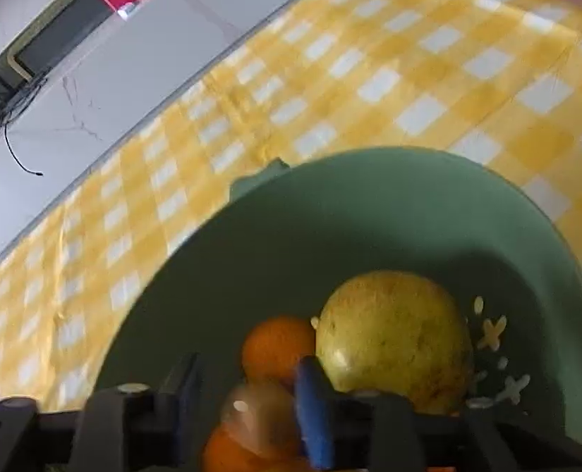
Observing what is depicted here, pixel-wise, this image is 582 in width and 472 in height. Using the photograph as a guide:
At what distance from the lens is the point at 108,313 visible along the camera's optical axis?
0.391 meters

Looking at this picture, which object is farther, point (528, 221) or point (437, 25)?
point (437, 25)

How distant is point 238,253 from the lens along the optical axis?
0.796 ft

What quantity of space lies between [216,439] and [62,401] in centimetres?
20.2

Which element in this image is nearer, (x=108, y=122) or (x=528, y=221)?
(x=528, y=221)

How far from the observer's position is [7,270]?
1.856ft

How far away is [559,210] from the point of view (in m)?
0.233

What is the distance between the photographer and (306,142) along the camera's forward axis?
1.251 ft

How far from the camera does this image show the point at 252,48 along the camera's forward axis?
0.538 meters

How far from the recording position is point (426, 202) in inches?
8.09

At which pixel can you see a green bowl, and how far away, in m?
(398,163), 0.202 m

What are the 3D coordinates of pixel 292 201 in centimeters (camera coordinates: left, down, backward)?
(-0.1, -1.5, -23.4)

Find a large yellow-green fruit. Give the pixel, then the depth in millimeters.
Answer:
[398,340], 177 millimeters

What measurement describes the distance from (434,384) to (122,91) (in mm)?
1663

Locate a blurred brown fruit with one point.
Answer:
(258, 418)

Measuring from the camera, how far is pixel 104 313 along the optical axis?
395mm

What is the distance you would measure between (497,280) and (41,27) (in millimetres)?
1939

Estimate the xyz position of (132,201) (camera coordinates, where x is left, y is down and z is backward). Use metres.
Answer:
(0.147, -0.033, -0.478)

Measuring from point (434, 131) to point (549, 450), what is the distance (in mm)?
261

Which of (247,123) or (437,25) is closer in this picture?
(437,25)
